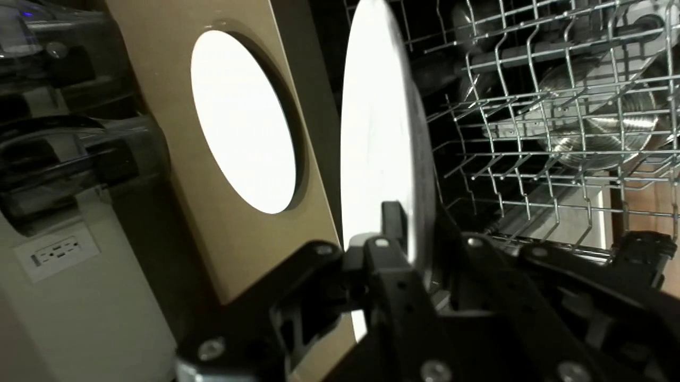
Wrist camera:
Distance of the resting plate at <244, 122> relative to the counter at <255, 249>?
About 23.8cm
Depth of the resting plate at <244, 122> from the viewer?
About 41.1cm
From where this photo was taken, how far away is the counter at <255, 249>?
About 58.5cm
Tell me the distance between the spot at pixel <599, 144> and the spot at pixel <118, 347>.
About 97.8cm
distance camera the spot at pixel <599, 144>
About 50.2cm
